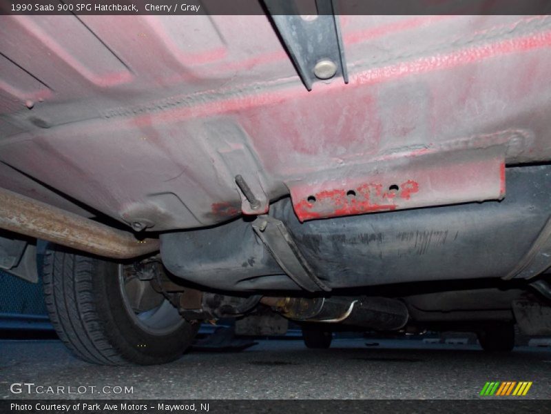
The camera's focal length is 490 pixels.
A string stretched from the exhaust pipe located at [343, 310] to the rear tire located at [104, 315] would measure 0.80 meters.
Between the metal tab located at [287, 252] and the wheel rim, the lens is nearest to the metal tab.
